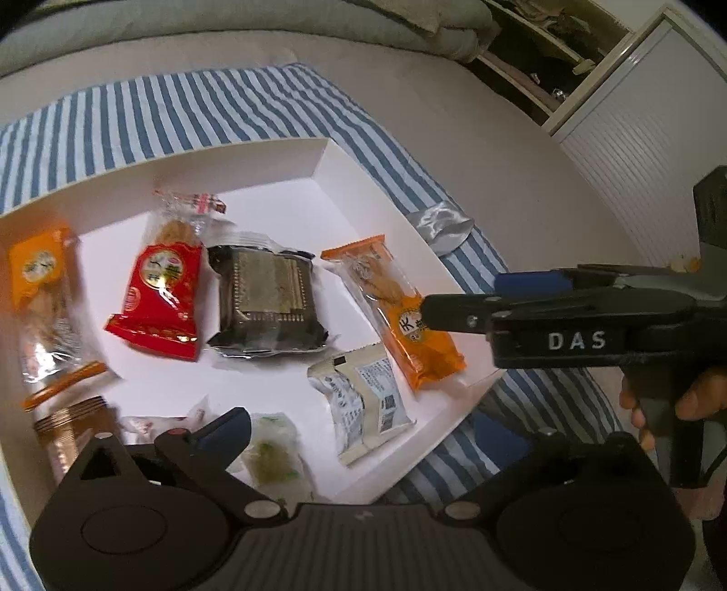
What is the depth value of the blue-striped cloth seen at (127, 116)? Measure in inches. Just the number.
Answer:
10.4
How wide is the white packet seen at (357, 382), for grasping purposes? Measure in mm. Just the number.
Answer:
47
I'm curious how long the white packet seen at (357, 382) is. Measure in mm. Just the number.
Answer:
67
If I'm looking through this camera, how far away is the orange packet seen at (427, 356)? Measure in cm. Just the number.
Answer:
24.6
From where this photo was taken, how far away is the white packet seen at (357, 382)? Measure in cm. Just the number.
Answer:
21.7
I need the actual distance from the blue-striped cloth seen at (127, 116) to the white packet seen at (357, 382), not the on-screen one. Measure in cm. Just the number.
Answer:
39.9
